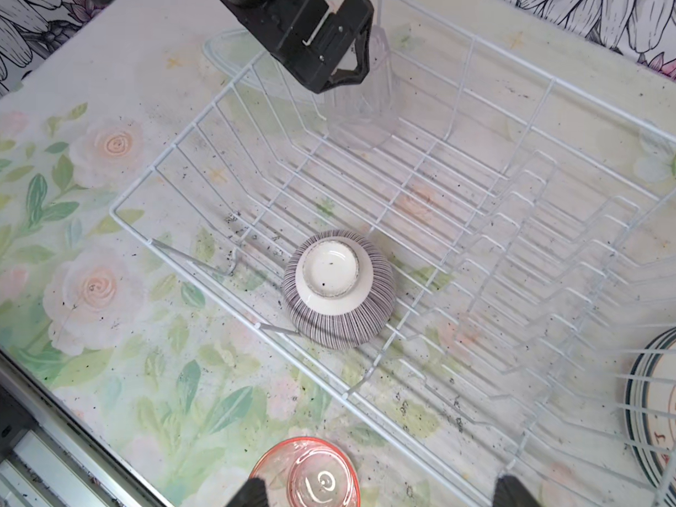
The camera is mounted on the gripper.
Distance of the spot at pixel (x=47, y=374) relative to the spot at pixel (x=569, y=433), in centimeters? That's roughly 52 centimetres.
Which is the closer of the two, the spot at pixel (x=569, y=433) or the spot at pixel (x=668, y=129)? The spot at pixel (x=569, y=433) is nearer the lens.
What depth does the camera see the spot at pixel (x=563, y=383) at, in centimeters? I'd say 33 centimetres.
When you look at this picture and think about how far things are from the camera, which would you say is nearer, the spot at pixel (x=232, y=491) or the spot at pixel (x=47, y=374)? the spot at pixel (x=232, y=491)
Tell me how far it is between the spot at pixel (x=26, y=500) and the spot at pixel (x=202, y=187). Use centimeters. Straight line: 33 centimetres.
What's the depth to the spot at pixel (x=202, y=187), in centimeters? Roughly 47 centimetres from the viewpoint.
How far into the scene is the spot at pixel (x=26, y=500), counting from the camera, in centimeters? 36 centimetres or so.
